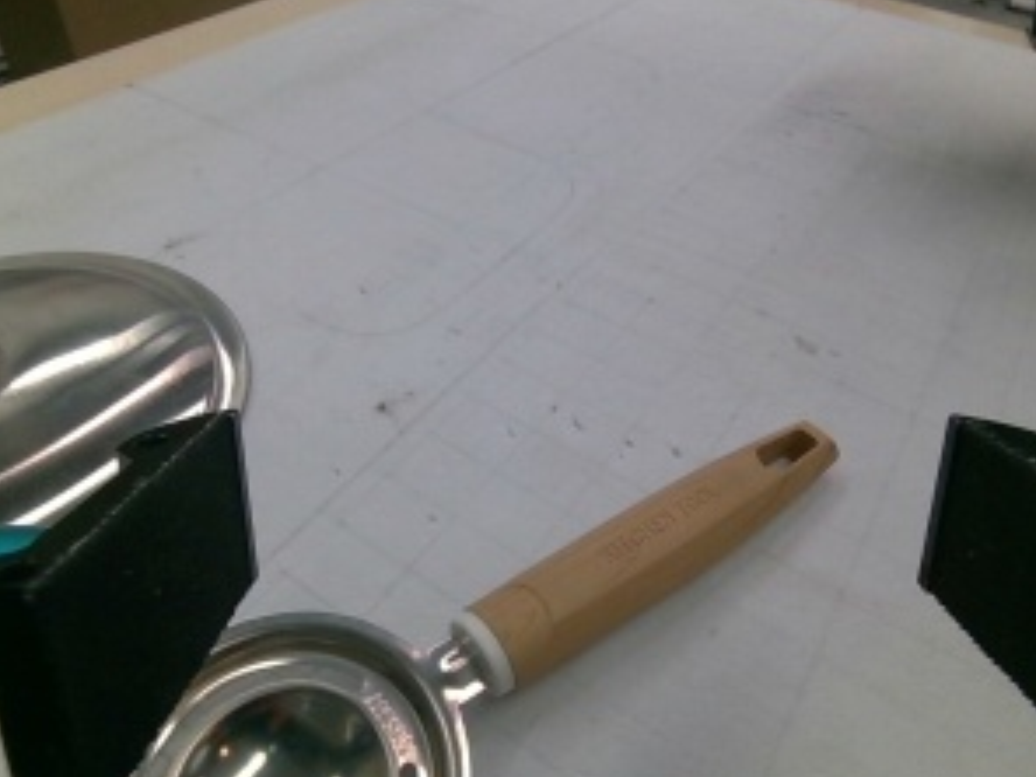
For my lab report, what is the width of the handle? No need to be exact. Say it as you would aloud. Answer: Two centimetres.
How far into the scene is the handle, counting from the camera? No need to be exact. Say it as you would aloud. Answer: Eighteen centimetres.
